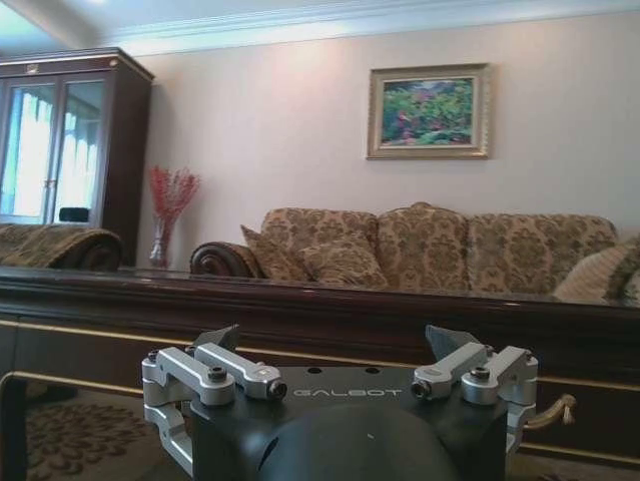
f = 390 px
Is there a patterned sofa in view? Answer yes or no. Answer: Yes.
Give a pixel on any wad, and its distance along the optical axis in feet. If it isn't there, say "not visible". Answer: not visible
